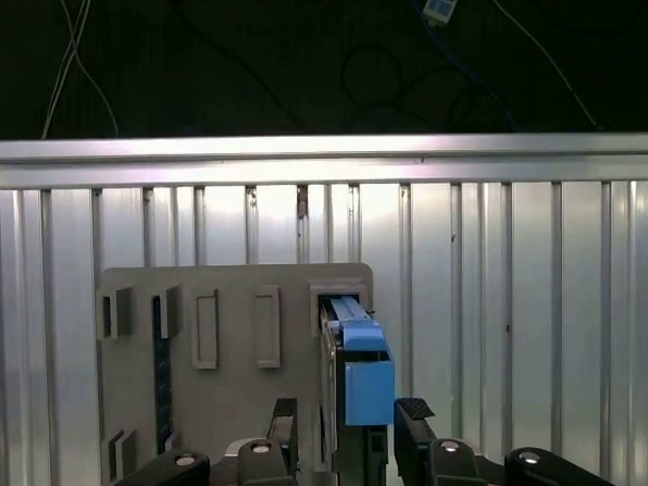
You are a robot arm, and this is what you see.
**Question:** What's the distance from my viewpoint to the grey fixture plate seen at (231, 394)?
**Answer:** Roughly 0.325 m from the viewpoint.

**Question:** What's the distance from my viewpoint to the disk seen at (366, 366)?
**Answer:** Roughly 0.176 m from the viewpoint.

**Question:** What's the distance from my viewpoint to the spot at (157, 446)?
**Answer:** Roughly 0.300 m from the viewpoint.

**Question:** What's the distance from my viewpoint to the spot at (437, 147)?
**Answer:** Roughly 0.336 m from the viewpoint.

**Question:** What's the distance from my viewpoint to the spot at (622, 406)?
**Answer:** Roughly 0.339 m from the viewpoint.

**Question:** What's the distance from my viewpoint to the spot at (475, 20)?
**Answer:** Roughly 1.176 m from the viewpoint.

